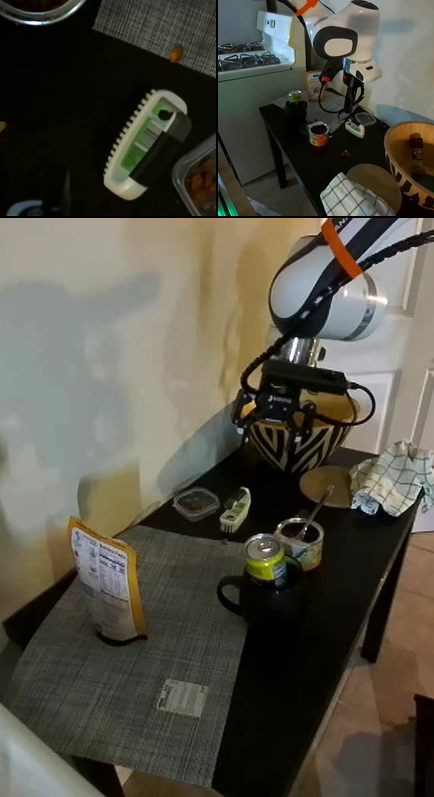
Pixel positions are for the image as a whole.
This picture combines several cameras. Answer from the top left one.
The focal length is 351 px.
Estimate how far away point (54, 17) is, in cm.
23.7
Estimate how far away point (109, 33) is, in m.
0.31
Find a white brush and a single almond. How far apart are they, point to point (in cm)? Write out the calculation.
White brush: pixel (146, 144), depth ~ 30.4 cm
Single almond: pixel (177, 53), depth ~ 32.6 cm
Difference across the image ~ 9.0 cm
Depth difference = 32.6 - 30.4 = 2.2 cm
Total distance = sqrt(difference across the image**2 + depth difference**2) = sqrt(9.0**2 + 2.2**2) = 9.3 cm
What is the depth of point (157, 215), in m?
0.38
